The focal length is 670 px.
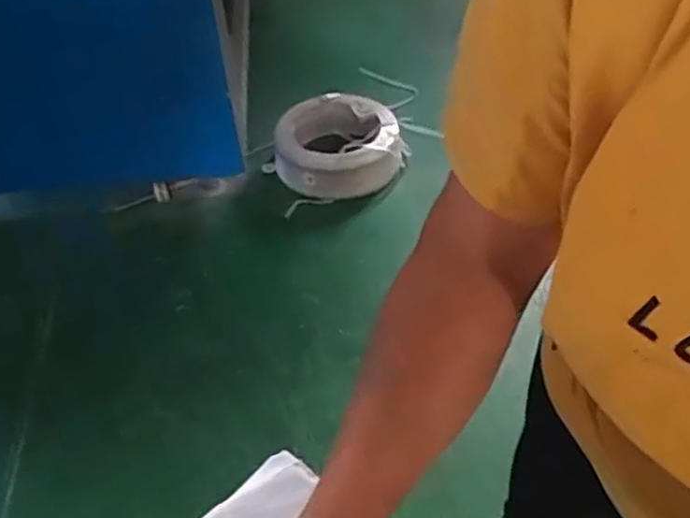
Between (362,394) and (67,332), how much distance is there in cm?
139.7

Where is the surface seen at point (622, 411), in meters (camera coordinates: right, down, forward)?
(0.125, 0.069, 0.296)

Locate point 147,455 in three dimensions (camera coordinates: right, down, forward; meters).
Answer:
(-0.395, 0.394, 1.332)

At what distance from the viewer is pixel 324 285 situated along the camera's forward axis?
5.824 ft

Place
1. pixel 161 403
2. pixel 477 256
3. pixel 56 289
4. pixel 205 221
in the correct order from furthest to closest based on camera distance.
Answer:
pixel 205 221 → pixel 56 289 → pixel 161 403 → pixel 477 256

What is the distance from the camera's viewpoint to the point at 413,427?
0.37 metres

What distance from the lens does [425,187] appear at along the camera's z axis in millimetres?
1883

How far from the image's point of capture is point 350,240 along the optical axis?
181.3 centimetres

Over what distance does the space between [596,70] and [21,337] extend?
1590 mm

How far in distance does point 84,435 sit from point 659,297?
131.2 cm

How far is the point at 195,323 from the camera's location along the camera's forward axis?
164.4 cm

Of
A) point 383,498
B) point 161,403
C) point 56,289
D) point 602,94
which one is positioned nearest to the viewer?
point 602,94

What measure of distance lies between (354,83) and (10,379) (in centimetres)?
139.9

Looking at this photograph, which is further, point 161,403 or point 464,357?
point 161,403

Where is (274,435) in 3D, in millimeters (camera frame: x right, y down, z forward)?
(-147, 367, 1381)

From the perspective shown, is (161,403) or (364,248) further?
(364,248)

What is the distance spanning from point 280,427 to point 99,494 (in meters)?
0.36

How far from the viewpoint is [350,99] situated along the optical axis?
2.00 meters

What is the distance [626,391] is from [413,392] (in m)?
0.12

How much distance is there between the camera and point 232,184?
1.90m

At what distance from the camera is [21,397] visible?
1.49m

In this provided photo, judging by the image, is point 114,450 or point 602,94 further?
point 114,450

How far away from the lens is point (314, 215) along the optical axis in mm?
1825
